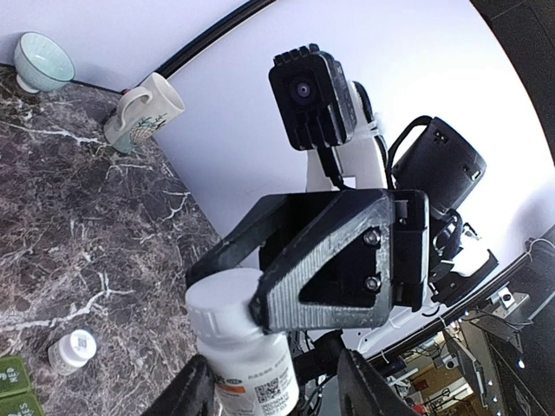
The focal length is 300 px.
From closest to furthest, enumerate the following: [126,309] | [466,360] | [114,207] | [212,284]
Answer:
[212,284] → [126,309] → [114,207] → [466,360]

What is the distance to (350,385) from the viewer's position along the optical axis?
7.3cm

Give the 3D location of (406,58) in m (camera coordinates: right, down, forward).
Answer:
(0.344, -0.381, 0.632)

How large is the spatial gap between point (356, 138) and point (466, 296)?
2.700 ft

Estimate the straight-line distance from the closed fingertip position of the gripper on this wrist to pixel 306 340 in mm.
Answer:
717

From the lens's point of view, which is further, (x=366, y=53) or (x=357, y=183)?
(x=366, y=53)

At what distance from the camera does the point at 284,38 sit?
0.670 metres

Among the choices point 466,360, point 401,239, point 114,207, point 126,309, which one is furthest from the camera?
point 466,360

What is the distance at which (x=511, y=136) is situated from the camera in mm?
617

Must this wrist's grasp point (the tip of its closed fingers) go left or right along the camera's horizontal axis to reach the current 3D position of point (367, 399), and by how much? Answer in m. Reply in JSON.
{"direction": "right", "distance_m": 0.022}

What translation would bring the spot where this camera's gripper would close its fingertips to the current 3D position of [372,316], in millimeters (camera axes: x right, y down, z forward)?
(44, -5, 31)

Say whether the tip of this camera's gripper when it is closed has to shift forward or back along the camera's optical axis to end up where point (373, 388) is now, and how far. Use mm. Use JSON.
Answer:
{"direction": "back", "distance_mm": 28}

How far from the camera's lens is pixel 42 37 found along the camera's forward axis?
316 mm

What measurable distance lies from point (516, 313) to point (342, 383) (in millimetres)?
875

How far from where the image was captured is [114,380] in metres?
0.238

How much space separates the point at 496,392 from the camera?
1.809ft

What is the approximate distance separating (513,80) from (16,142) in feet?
3.565

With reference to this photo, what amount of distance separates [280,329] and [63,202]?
0.346 meters

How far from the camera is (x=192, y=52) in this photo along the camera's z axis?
0.683 meters

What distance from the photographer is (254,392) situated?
89mm

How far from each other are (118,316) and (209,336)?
0.275 metres

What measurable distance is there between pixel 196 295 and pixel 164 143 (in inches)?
28.65

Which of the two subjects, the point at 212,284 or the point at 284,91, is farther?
the point at 284,91

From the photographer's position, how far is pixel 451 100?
63.2cm

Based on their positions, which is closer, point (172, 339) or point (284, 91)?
point (284, 91)

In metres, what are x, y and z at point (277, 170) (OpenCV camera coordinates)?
(0.019, -0.096, 0.727)

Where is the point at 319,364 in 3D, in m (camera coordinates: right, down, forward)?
(0.099, 0.311, 0.537)
